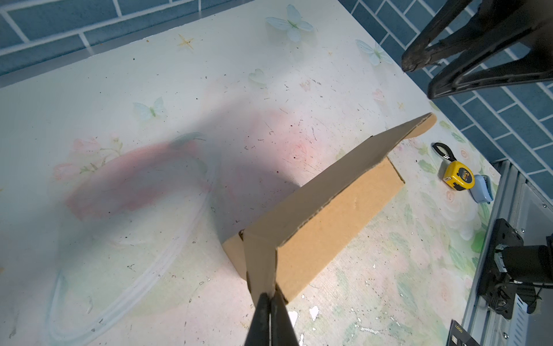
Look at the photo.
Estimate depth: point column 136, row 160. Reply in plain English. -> That's 10.5 in.
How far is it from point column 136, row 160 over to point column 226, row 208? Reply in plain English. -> Roughly 5.4 in in a straight line.
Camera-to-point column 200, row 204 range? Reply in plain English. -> Looks like 10.8 in.
